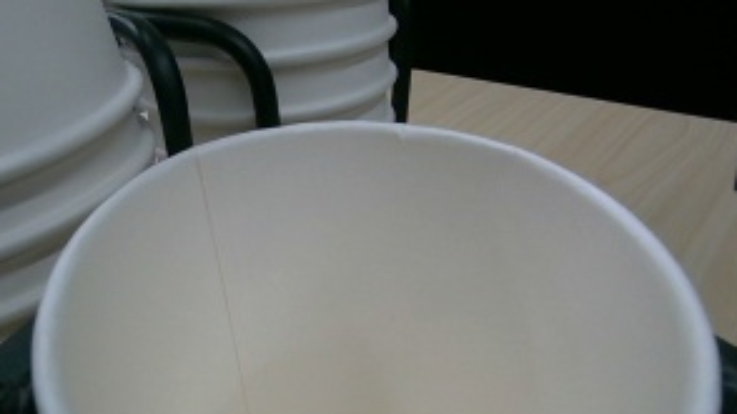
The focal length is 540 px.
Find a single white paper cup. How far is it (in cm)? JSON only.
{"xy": [372, 347], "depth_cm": 11.8}
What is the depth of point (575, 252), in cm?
8.0
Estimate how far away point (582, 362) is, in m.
0.080
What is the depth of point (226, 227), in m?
0.097
